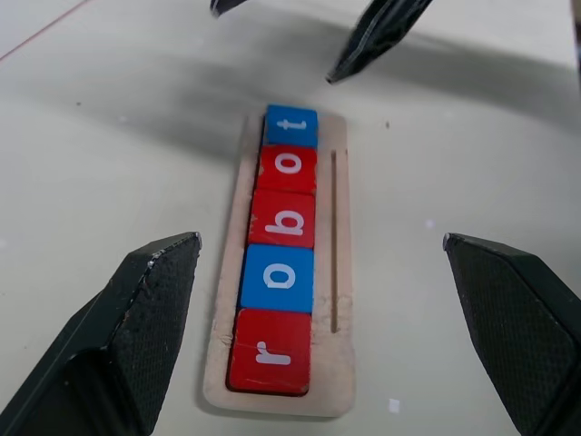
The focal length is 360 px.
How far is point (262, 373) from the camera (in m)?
0.14
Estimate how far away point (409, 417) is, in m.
0.14
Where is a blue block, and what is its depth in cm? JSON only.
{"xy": [277, 282], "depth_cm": 15.6}
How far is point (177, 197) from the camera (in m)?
0.18
